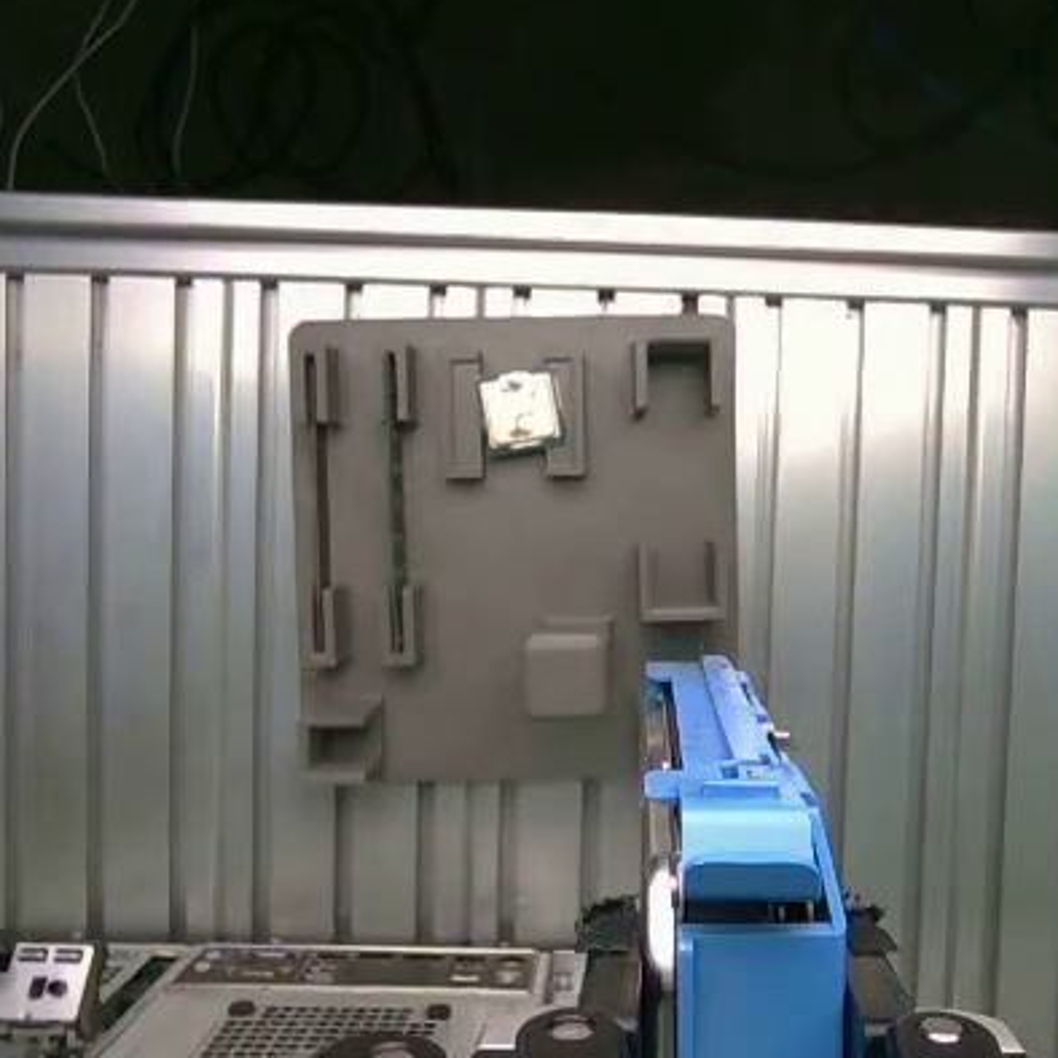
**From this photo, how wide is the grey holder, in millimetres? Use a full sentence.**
The span of the grey holder from edge to edge is 204 mm.

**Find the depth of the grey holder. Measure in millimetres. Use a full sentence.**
The grey holder is at a depth of 498 mm.

